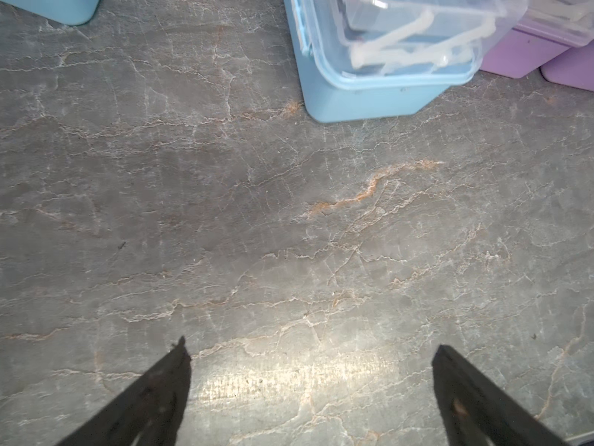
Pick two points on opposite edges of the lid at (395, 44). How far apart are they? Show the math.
Physical span ≈ 15.0 cm
Edges: (300, 44), (493, 44)
Span in the image = 493 - 300 = 193 px
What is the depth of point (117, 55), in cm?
22.1
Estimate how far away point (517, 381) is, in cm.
27.8
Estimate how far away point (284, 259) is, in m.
0.23
